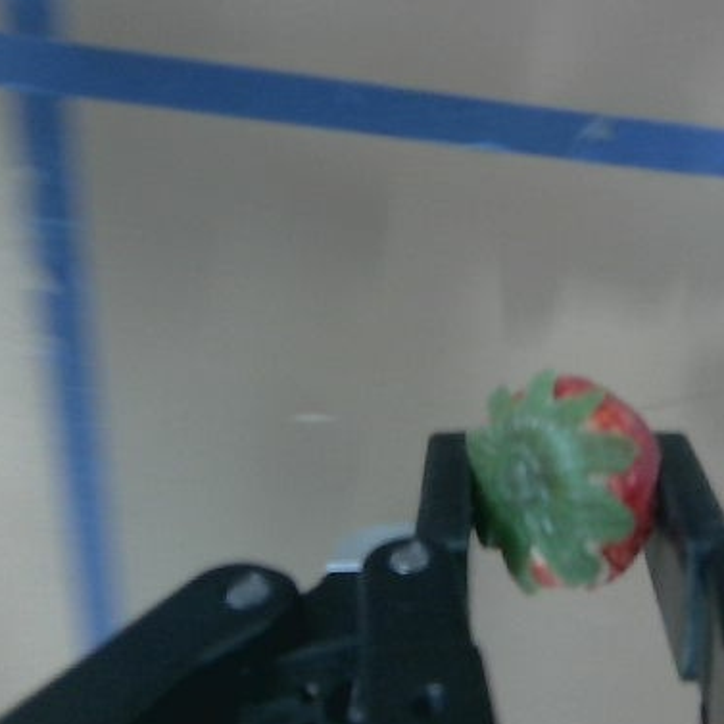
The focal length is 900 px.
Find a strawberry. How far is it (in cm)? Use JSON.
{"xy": [563, 458], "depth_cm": 14.2}
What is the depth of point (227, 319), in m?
0.168
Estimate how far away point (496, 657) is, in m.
0.215
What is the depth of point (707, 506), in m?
0.129
